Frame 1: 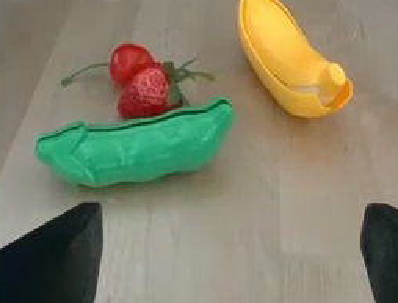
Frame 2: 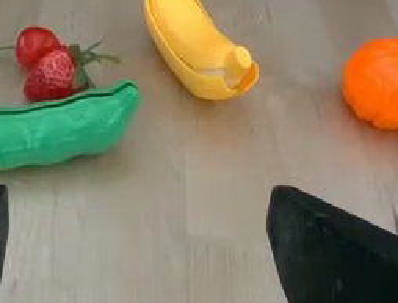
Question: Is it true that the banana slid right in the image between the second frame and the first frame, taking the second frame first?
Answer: yes

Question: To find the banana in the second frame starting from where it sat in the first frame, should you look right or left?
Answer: left

